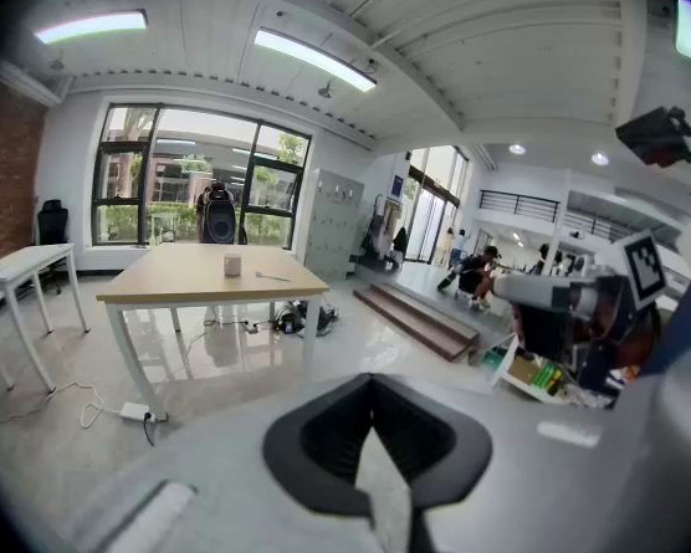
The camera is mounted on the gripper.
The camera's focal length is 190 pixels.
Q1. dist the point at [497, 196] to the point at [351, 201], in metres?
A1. The distance from the point at [497, 196] to the point at [351, 201] is 6.626 m.

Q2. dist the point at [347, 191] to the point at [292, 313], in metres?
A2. The distance from the point at [347, 191] to the point at [292, 313] is 2.116 m.

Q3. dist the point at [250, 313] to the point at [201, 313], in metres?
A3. The distance from the point at [250, 313] to the point at [201, 313] is 0.483 m.

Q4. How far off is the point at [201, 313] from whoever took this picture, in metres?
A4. The range from the camera to the point at [201, 313] is 1.584 m.

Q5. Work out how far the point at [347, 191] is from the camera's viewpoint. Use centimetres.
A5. The point at [347, 191] has a depth from the camera of 287.1 cm.

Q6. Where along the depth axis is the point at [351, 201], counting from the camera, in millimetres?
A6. The range from the camera to the point at [351, 201] is 2970 mm.

